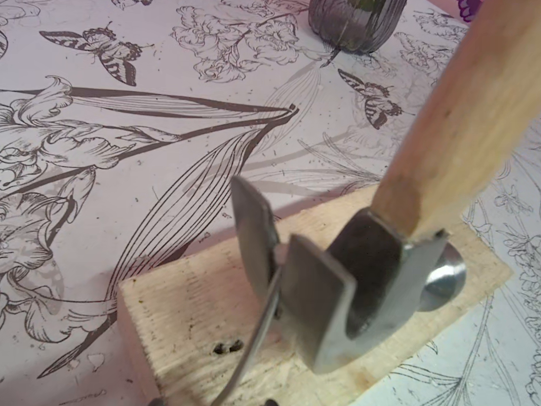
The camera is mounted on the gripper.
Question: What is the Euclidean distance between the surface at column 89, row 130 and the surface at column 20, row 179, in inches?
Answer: The vector from the surface at column 89, row 130 to the surface at column 20, row 179 has a length of 2.3 inches.

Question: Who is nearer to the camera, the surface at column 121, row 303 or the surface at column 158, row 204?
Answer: Measured from the camera, the closer of the surface at column 121, row 303 and the surface at column 158, row 204 is the surface at column 121, row 303.

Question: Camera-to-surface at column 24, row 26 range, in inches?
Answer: The distance from the camera to the surface at column 24, row 26 is 10.9 inches.

